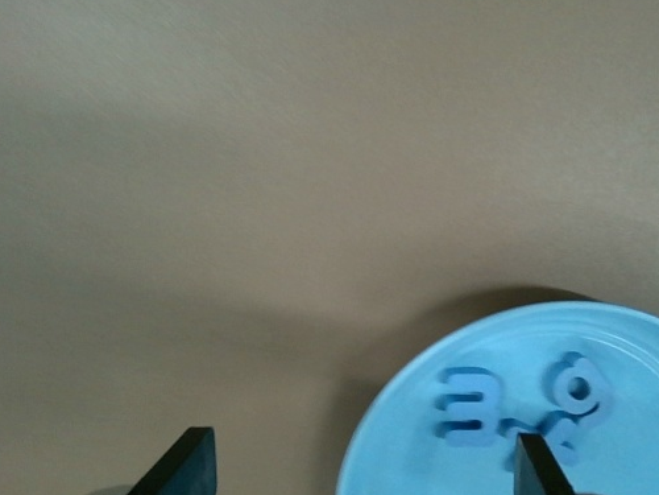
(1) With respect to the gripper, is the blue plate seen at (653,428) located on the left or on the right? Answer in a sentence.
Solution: In this image, the blue plate seen at (653,428) sits on the gripper's right.
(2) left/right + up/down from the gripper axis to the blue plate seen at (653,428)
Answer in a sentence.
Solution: The gripper should go 0.133 meters to the right and 0.024 meters down.
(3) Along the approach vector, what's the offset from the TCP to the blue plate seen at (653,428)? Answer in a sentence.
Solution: The remaining forward travel before the fingers are even with the blue plate seen at (653,428) is 0.079 meters.
